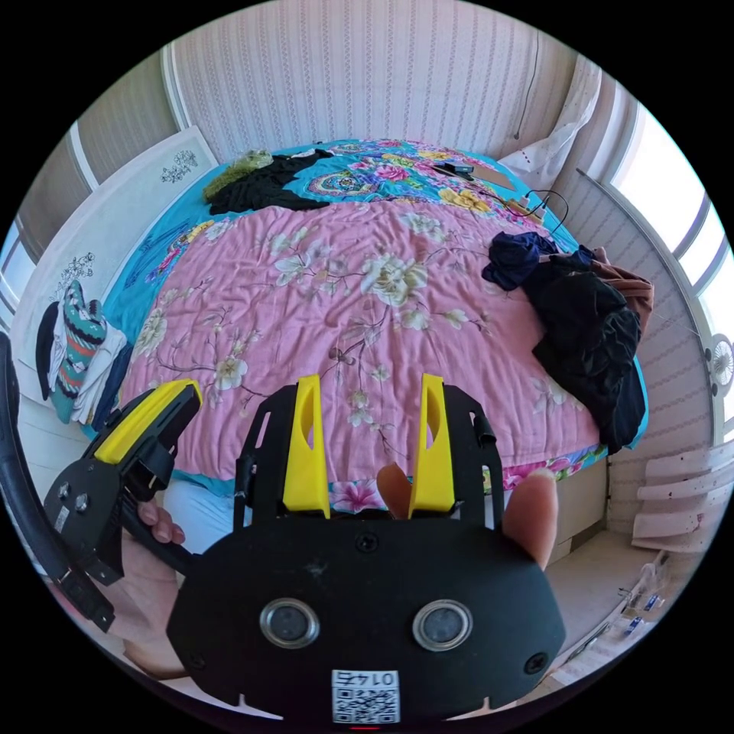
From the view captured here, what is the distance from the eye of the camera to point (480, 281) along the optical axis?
1.907 feet

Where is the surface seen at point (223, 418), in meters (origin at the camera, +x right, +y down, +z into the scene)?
(-0.339, 0.102, 0.437)

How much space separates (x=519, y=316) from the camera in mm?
542

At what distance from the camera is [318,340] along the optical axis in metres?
0.506

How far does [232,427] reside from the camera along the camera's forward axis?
43.2 centimetres

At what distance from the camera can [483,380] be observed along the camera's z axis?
469mm

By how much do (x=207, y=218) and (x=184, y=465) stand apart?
1.194 metres

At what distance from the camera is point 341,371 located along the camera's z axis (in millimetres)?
478

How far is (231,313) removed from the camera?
1.757 feet

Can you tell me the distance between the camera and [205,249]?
0.648 metres

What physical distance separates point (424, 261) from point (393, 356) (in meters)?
0.347

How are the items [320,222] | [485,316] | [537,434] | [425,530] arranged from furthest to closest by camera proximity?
1. [320,222]
2. [485,316]
3. [537,434]
4. [425,530]

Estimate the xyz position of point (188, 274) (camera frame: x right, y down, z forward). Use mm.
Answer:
(-690, -390, 603)

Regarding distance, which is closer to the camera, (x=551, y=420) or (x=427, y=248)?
(x=551, y=420)

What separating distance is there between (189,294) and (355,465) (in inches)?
30.39

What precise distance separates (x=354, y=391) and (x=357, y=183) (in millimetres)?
1037

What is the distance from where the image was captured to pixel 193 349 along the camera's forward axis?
1.632 feet

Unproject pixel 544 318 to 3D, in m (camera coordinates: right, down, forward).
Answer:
(0.548, -0.175, 0.518)

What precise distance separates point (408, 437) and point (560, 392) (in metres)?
0.466

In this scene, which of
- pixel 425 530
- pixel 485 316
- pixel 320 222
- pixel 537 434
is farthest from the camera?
pixel 320 222

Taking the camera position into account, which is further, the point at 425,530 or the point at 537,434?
the point at 537,434

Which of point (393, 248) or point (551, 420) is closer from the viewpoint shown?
point (551, 420)

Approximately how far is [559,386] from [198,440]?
38.14 inches
